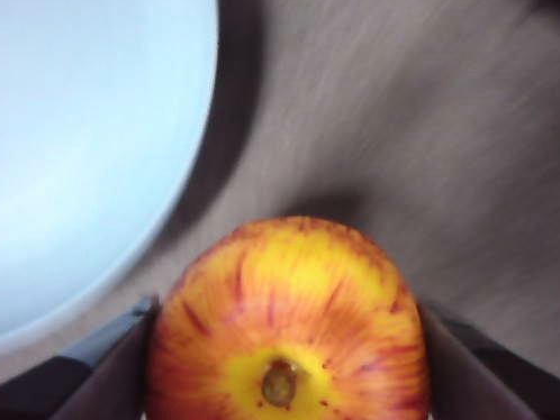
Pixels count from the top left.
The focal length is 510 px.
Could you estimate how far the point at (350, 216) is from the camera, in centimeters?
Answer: approx. 18.0 centimeters
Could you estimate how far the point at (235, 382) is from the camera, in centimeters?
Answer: approx. 9.6 centimeters
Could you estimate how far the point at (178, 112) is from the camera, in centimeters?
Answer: approx. 17.1 centimeters
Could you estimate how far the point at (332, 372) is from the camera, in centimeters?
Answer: approx. 9.5 centimeters
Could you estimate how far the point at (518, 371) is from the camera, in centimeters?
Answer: approx. 8.1 centimeters
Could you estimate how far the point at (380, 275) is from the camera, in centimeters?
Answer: approx. 10.3 centimeters
